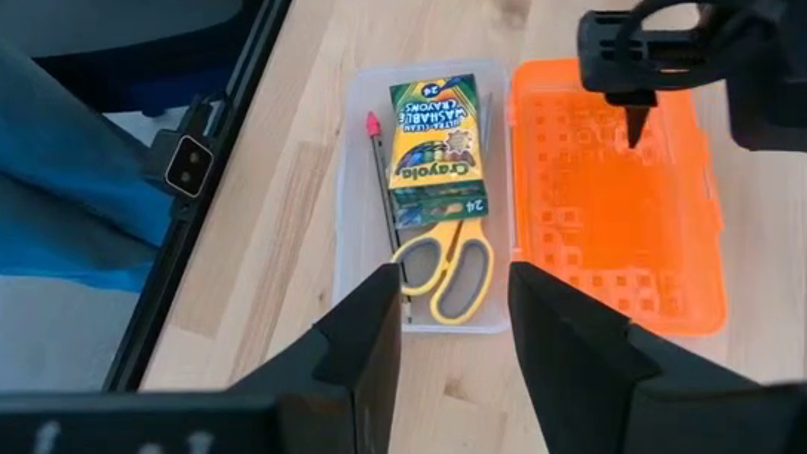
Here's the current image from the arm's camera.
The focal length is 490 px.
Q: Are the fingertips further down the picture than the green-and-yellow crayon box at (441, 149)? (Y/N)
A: Y.
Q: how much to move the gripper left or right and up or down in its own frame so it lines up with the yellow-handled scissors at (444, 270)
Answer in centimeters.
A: The in-plane displacement from the gripper axis to the yellow-handled scissors at (444, 270) amounts to 1.3 cm to the right and 12.0 cm down.
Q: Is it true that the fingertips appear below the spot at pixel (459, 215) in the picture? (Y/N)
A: Y.
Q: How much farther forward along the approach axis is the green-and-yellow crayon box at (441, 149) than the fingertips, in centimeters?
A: Still 26.4 cm.
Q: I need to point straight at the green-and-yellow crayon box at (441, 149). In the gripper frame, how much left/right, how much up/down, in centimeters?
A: The gripper should go 1.1 cm to the right and 3.3 cm down.
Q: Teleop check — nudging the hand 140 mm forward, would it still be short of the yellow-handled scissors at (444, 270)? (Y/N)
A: Y.
